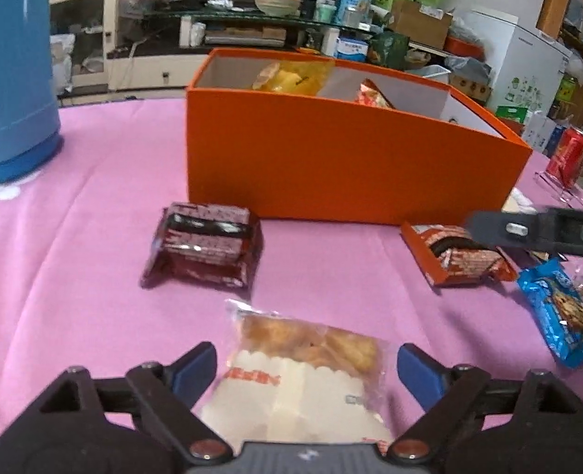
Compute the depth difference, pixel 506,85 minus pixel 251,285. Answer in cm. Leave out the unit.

135.1

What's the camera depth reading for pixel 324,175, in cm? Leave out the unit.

25.5

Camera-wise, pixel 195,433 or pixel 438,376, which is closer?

pixel 195,433

